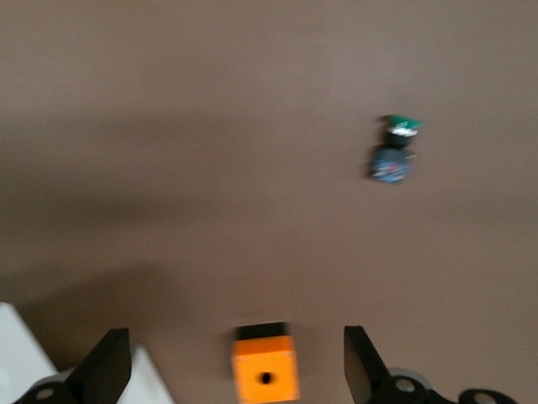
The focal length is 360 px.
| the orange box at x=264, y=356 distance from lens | 45.9 centimetres |
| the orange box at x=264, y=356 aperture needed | 8.1 centimetres |
